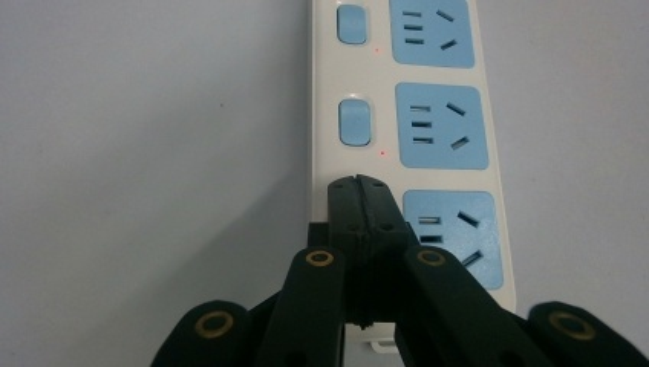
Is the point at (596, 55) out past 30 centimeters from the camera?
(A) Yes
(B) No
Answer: (B)
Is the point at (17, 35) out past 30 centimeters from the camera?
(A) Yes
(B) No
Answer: (B)
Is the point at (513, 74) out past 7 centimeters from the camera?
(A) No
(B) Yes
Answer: (B)
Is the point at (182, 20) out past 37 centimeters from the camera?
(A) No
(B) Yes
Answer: (A)
